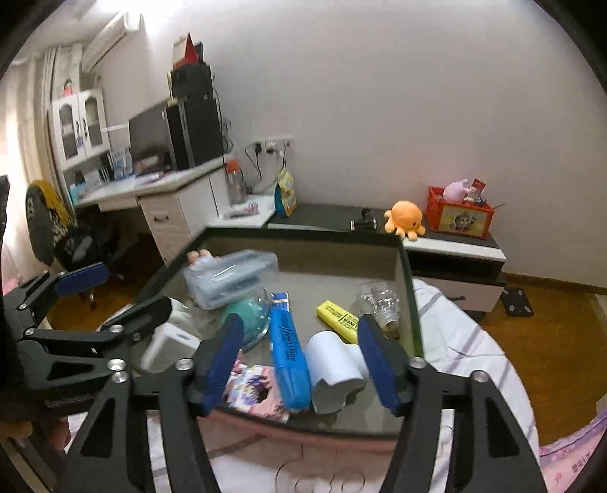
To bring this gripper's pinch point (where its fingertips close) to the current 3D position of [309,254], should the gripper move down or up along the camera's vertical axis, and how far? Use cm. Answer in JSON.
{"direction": "up", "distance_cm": 4.4}

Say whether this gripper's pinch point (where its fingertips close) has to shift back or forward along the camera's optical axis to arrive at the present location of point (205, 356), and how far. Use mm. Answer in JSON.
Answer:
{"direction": "back", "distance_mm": 50}

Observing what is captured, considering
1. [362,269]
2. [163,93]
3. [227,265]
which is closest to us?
[227,265]

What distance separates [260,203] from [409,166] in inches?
32.96

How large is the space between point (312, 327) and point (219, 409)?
0.439ft

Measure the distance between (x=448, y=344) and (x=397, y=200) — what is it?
1.12 m

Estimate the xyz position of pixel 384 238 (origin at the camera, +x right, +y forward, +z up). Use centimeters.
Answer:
(10.9, 28.1, 2.7)

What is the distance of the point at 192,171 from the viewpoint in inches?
38.02

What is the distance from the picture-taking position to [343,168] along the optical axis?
1.16 m

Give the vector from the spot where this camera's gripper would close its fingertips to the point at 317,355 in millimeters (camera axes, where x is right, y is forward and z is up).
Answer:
(13, 32, -33)

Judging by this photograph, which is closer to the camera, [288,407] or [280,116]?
[288,407]

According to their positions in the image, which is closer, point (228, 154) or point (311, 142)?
point (311, 142)

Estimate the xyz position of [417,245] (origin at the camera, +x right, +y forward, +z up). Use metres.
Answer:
(0.498, 0.890, 0.061)

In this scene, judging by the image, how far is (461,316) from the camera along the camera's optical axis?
8.70 inches

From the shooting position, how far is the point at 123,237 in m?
1.81

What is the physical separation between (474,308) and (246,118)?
160.3cm

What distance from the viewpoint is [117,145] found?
4.865 ft

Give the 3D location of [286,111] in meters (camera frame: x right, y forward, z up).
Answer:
(-0.064, 1.056, 0.785)

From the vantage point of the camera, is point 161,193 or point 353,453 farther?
point 161,193

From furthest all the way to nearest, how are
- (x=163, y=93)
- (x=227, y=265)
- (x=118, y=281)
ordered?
1. (x=118, y=281)
2. (x=163, y=93)
3. (x=227, y=265)

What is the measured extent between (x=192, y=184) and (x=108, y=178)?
1.59m

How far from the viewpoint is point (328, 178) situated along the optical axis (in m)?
1.21

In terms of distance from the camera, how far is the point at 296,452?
0.14 meters

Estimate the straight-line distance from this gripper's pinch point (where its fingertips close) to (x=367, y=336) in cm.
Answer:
4.3

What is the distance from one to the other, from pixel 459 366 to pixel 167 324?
0.906 ft

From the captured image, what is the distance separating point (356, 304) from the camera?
257mm

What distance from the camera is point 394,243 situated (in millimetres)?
278
